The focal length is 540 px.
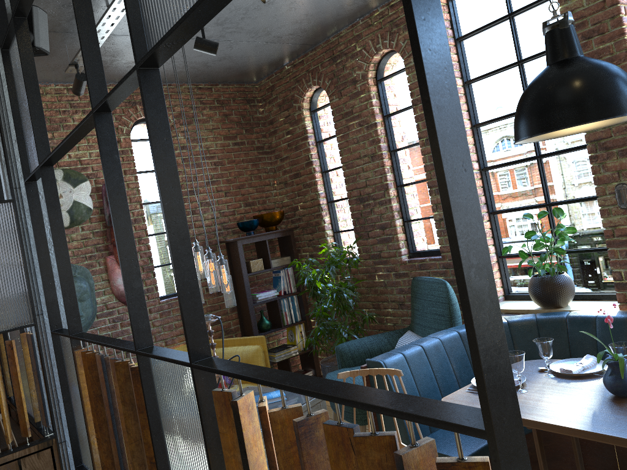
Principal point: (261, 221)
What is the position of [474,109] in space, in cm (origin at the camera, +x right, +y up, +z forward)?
(164, 86, 417)

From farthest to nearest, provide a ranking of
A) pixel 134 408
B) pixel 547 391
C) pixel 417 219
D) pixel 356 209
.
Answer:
pixel 356 209, pixel 417 219, pixel 547 391, pixel 134 408

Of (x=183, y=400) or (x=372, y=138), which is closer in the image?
(x=183, y=400)

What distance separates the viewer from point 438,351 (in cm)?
332

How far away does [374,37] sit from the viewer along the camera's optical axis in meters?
4.50

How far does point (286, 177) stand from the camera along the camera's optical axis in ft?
19.0

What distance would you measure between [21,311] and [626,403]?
9.46 feet

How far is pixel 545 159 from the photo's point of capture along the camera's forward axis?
3.78 m

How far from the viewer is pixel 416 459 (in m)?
0.68

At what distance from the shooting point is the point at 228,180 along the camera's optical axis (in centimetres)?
564

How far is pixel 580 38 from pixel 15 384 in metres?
3.72

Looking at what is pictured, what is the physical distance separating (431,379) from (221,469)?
235 cm

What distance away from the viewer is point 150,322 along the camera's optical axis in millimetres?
5004

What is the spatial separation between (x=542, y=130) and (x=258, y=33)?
2849 millimetres

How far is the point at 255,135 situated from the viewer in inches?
232

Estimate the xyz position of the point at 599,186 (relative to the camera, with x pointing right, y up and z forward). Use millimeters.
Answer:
(2029, 205, 3244)

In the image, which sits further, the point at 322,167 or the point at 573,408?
the point at 322,167

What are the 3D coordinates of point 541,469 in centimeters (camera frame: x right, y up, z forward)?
(135, -120, 260)

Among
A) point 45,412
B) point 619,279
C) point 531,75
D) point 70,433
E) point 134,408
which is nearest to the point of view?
point 134,408

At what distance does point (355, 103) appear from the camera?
4796mm

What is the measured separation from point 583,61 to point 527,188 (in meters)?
1.82

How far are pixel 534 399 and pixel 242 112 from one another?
4.14m
